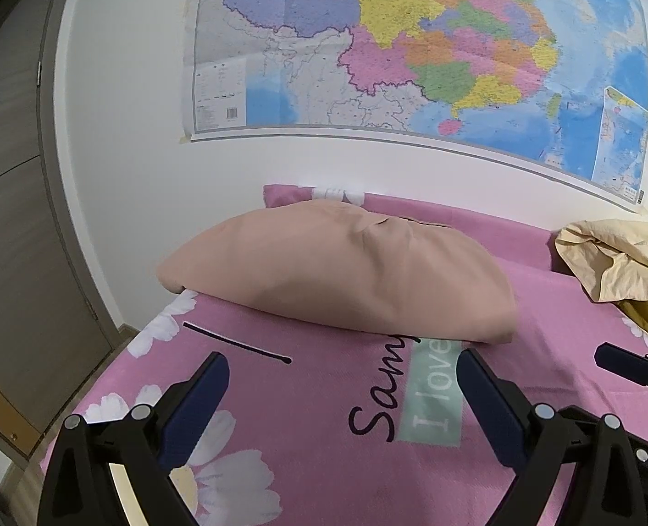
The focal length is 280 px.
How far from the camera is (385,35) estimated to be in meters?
0.29

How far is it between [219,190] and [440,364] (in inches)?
18.55

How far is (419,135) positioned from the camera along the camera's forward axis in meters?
0.35

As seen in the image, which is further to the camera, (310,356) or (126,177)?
(126,177)

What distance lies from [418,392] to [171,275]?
0.892 ft

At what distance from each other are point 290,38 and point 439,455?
1.692ft

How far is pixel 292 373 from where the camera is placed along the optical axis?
0.618ft

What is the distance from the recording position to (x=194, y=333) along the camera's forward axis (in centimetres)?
21.6

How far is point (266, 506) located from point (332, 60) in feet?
1.58

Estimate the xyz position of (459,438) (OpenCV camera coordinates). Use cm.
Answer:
(8.5, 11.1, 13.8)

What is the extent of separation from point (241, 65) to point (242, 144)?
143 mm

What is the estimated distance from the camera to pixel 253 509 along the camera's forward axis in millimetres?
103

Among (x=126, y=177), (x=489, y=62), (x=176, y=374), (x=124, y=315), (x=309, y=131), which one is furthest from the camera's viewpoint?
(x=124, y=315)

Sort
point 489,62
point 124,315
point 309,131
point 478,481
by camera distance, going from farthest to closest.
point 124,315 → point 309,131 → point 489,62 → point 478,481

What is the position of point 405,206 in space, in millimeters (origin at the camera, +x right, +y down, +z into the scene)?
(119, -83, 396)

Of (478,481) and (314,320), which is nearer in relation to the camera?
(478,481)

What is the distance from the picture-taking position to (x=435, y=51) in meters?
0.28

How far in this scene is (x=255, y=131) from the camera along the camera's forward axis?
0.42 metres

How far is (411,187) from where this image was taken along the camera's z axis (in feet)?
1.28

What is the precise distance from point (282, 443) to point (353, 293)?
13.2cm

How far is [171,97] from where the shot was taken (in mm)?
432

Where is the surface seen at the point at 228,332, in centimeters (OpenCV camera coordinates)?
(-8.0, 5.7, 22.0)
